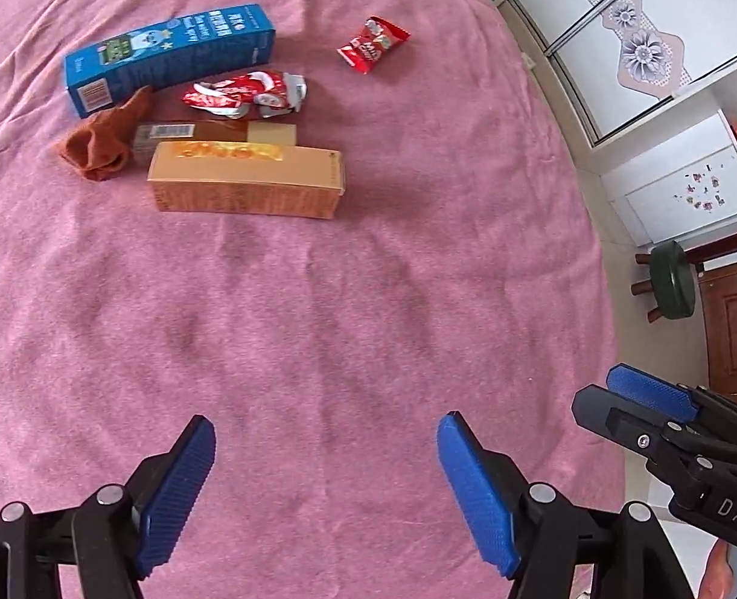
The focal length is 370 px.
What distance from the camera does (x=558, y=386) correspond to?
323 millimetres

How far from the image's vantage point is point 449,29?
39.1 cm

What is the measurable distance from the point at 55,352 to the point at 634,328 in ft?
5.82

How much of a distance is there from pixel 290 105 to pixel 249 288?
0.14 metres

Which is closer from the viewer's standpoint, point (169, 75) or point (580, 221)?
point (169, 75)

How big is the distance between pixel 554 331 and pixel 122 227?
37.9 centimetres

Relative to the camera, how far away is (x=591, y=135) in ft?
4.07

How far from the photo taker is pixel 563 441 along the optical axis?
12.34 inches

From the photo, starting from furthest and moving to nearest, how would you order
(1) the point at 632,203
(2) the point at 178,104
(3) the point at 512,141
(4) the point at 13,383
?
(1) the point at 632,203 → (3) the point at 512,141 → (2) the point at 178,104 → (4) the point at 13,383

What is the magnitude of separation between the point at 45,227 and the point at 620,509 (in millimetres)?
648

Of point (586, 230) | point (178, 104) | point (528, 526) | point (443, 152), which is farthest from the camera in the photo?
point (586, 230)

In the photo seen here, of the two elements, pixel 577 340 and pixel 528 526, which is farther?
pixel 577 340

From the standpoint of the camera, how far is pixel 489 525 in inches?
2.87

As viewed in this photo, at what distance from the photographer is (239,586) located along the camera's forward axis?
0.609 feet

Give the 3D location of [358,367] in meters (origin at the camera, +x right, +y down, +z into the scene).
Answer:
(-0.006, 0.046, 0.249)

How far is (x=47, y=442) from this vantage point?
0.16 meters

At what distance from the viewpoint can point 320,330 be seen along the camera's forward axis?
0.805 ft

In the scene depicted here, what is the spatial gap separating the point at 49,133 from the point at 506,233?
41.9 cm

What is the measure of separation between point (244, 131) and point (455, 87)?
253 millimetres

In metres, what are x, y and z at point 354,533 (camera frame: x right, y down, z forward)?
(-0.006, 0.161, 0.221)

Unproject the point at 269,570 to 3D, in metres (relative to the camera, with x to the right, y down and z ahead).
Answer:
(-0.062, 0.183, 0.196)

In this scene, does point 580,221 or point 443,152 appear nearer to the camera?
point 443,152

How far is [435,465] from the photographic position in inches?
9.93
